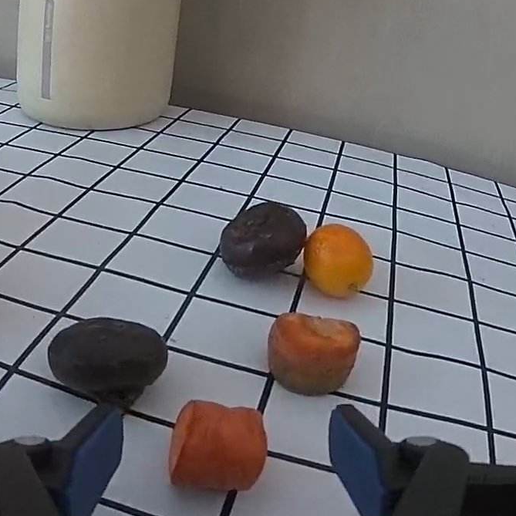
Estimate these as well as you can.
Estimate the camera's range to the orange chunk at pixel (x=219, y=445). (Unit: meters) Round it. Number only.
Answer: 0.17
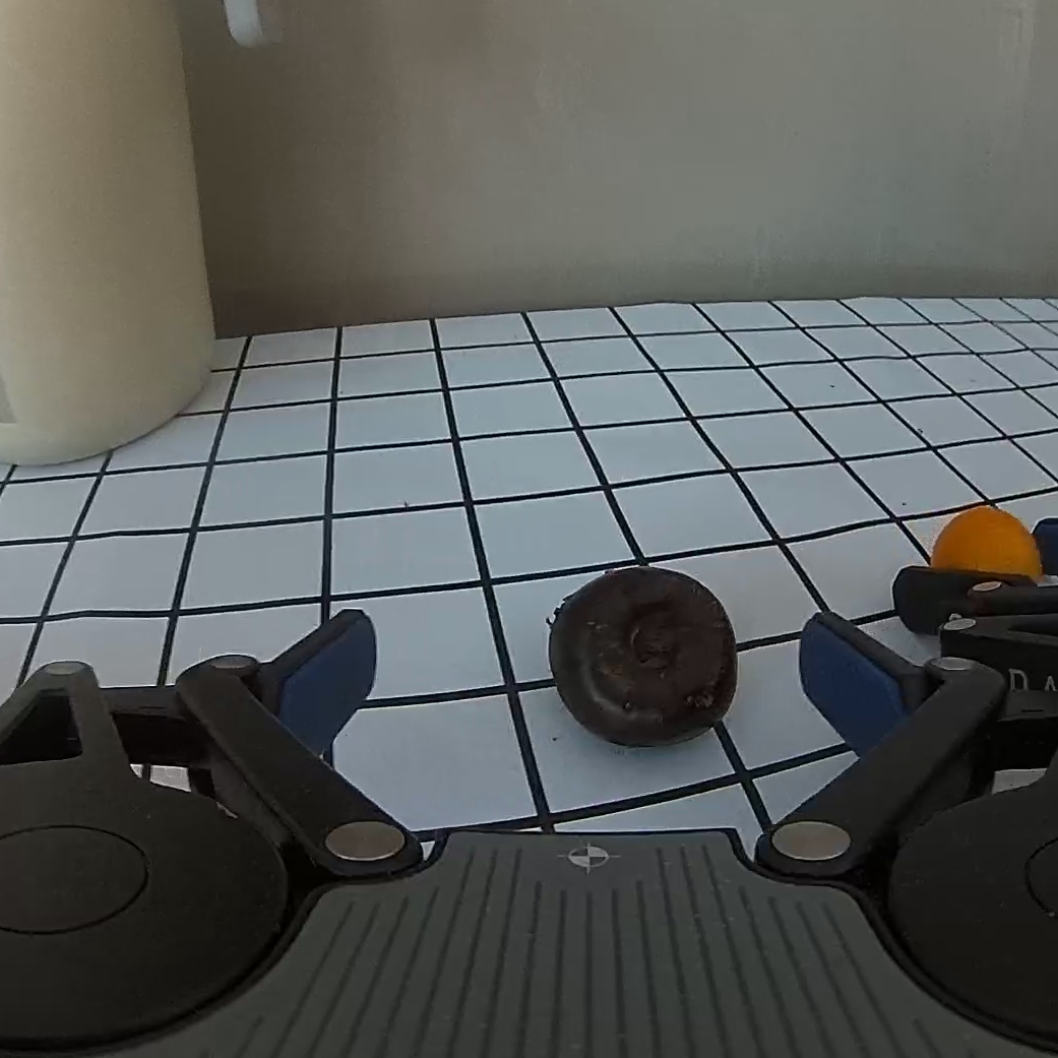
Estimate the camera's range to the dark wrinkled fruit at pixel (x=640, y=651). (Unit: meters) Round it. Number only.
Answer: 0.16
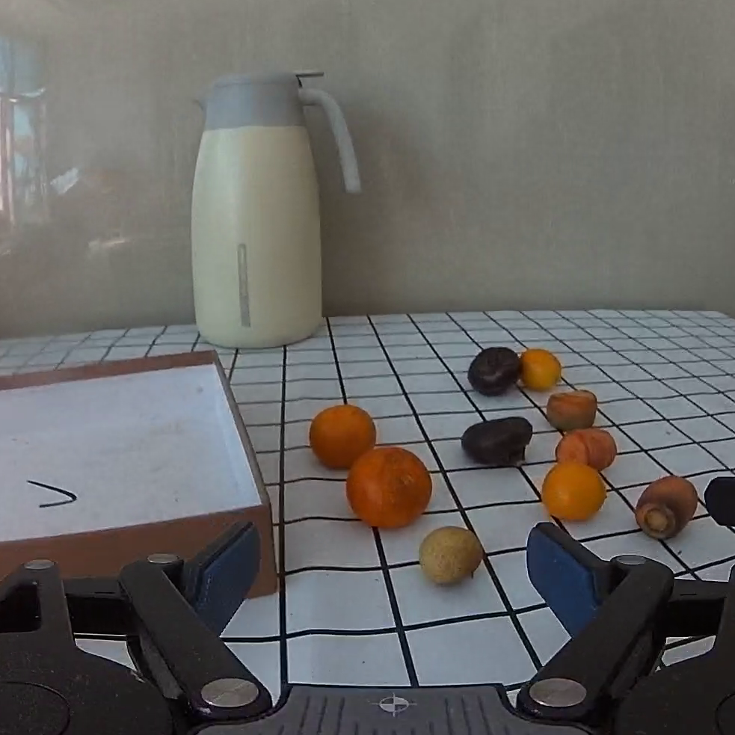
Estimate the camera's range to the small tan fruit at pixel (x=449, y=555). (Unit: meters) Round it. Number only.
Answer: 0.23
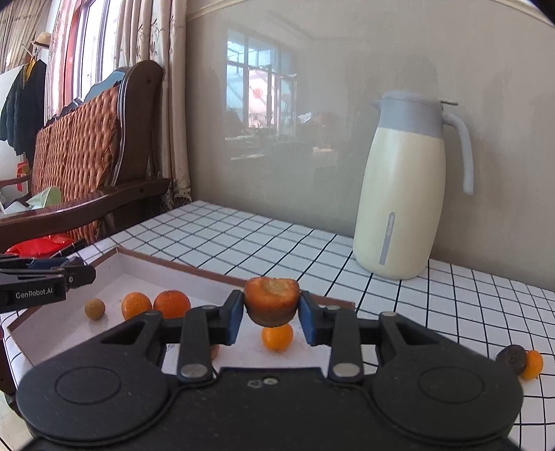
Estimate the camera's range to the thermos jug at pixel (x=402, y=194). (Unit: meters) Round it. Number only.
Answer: 0.31
